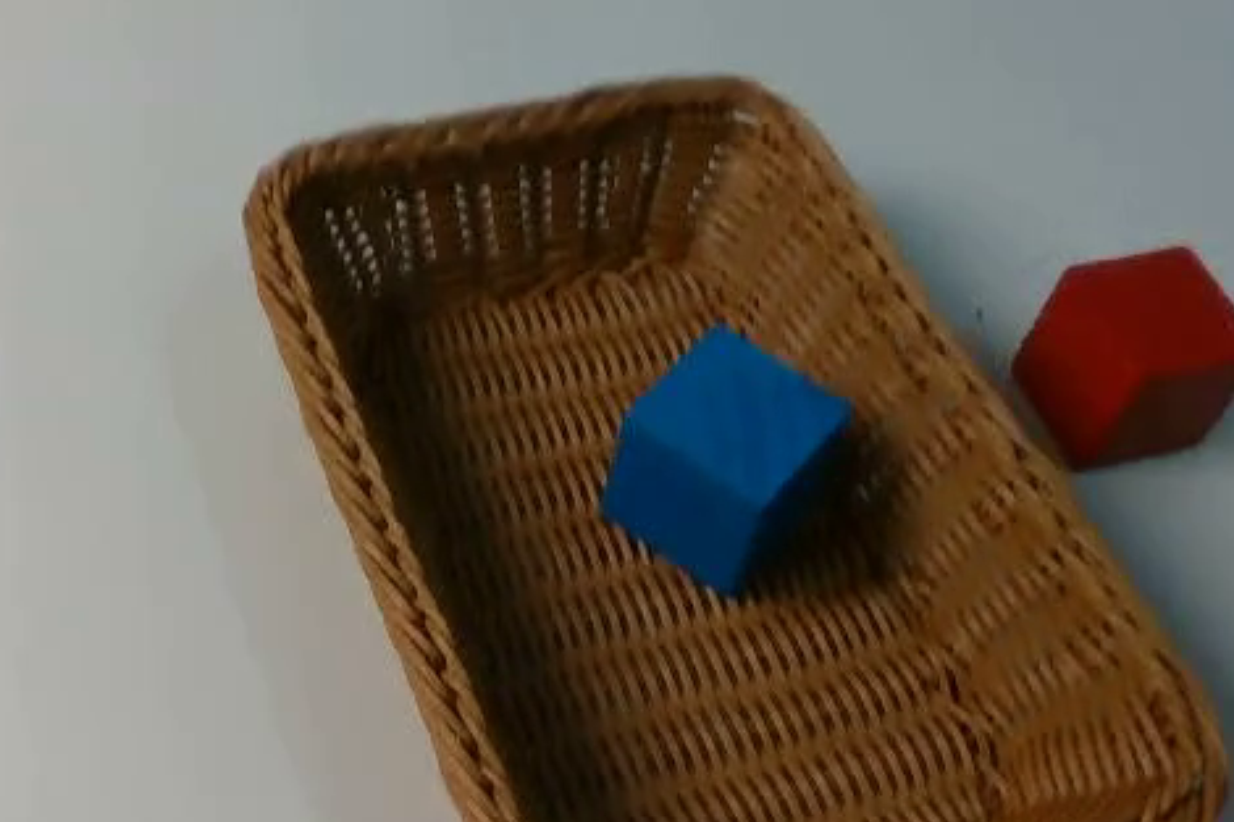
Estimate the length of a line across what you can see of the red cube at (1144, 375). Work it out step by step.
True span ≈ 7.6 cm
Edge pixels: (1067, 271), (1194, 441)
Apparent span = sqrt((1194 - 1067)^2 + (441 - 271)^2) = 212 px
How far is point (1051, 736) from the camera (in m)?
0.457
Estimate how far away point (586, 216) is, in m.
0.562
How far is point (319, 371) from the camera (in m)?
0.470
